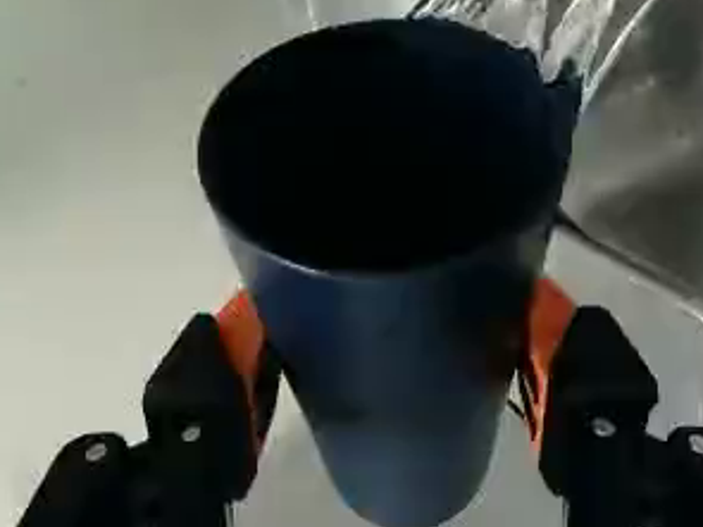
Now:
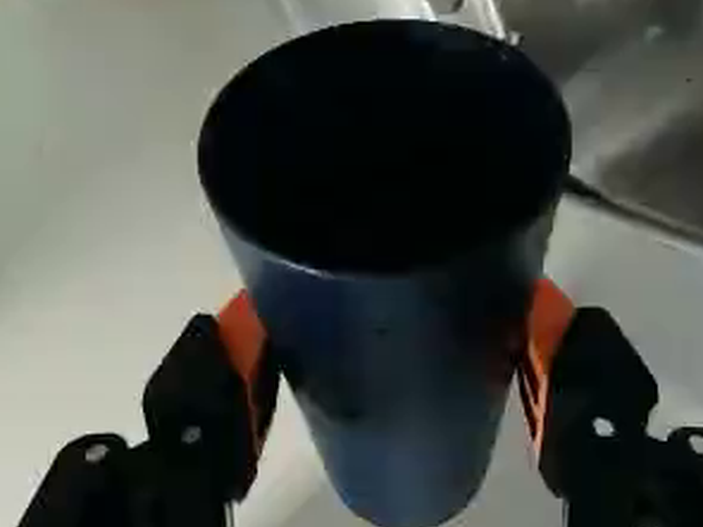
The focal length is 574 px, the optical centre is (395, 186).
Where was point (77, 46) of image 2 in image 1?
out of view
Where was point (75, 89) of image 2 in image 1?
[73, 27]
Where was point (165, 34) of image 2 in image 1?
out of view
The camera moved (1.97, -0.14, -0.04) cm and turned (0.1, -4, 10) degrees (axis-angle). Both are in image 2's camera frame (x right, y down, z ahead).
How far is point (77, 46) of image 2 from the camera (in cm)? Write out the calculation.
Match in image 1: out of view, so can't triangulate
Depth by eye: about 41.4 cm
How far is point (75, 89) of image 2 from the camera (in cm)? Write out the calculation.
Match in image 1: (73, 27)
Lens distortion: small
Corrected for the turn = (73, 27) rotated by (-0.1, 4, -10) degrees = (102, 87)
Parallax in x = 102 - 75 = 27 px
Pixels from centre = 102 - 395 = -293 px
Depth = (focal length * move right - pixels from centre * move ahead) / parallax = (574 * 1.97 - (-293) * (-0.04)) / 27 = (1130.78 - 11.72) / 27 = 1119.06 / 27 = 41.4 cm
